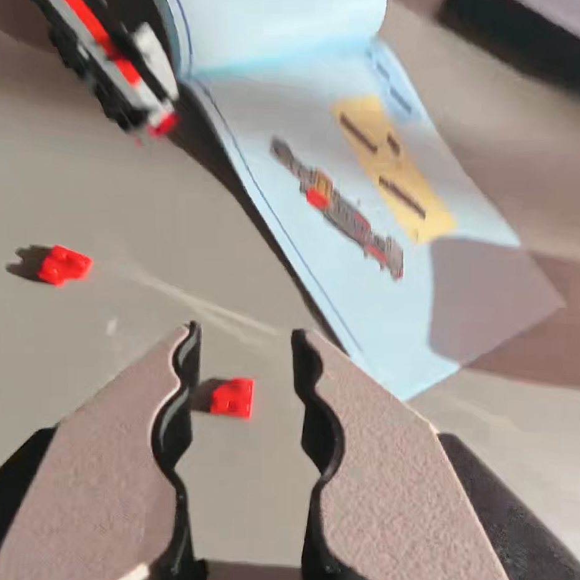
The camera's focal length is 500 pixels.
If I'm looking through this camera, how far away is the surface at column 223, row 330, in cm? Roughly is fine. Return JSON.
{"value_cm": 21}
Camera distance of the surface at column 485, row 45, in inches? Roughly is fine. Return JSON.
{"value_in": 15}
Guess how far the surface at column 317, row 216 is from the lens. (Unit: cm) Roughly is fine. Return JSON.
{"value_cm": 26}
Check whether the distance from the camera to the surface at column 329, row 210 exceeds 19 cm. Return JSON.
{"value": true}
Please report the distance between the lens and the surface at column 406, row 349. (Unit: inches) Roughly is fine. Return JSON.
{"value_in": 9}
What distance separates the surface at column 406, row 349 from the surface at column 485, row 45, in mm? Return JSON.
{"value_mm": 238}
